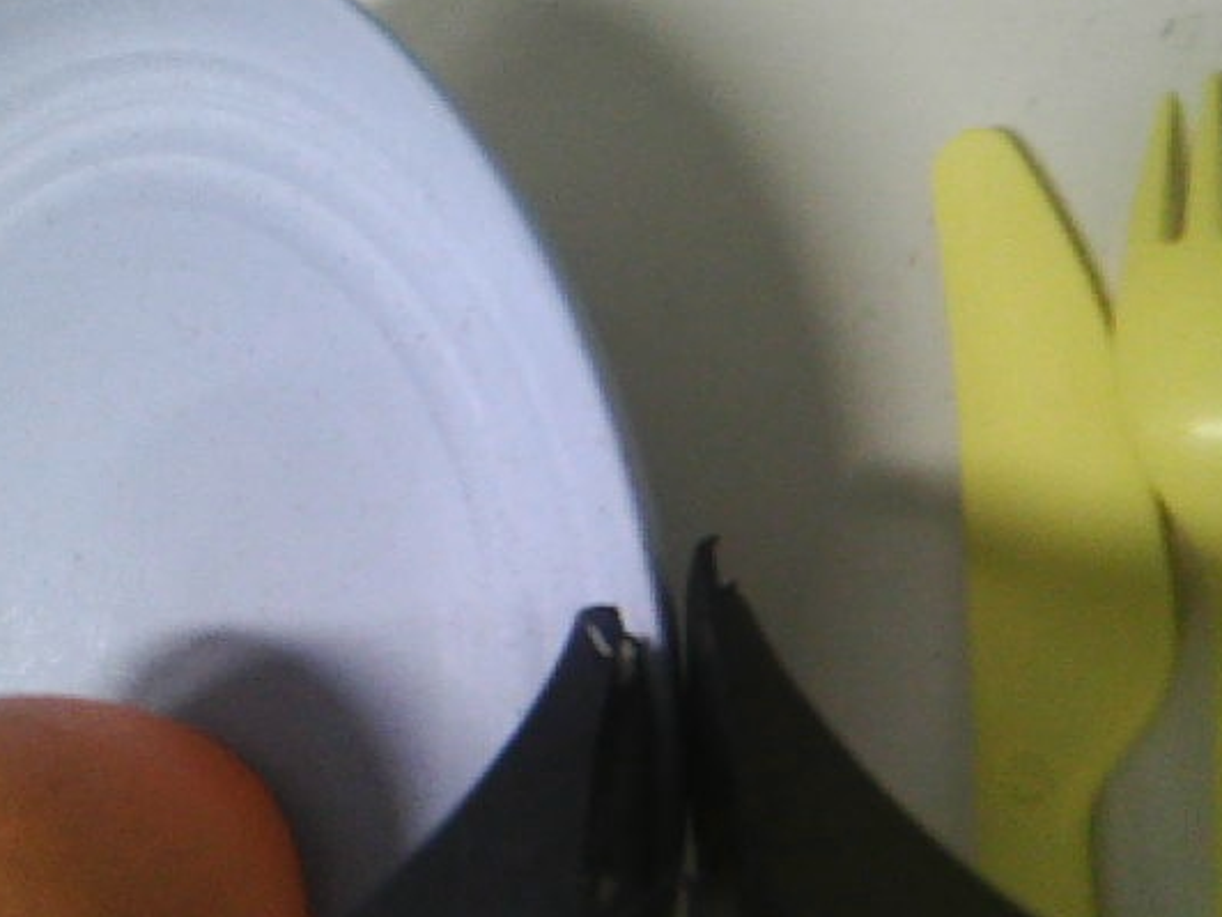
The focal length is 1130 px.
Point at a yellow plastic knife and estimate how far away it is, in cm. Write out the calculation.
Location: (1053, 545)
Edges: (965, 543), (1162, 530)
Size in the image = √((1162 − 965)² + (543 − 530)²) = 197 px
True size ≈ 2.1 cm
Depth = focal length × true size / size in the image = 1130 × 2.1 / 197 = 12.0 cm
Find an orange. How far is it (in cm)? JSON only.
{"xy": [76, 830], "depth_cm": 13.4}
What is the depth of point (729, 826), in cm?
7.9
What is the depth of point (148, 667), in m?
0.18
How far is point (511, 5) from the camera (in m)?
0.21
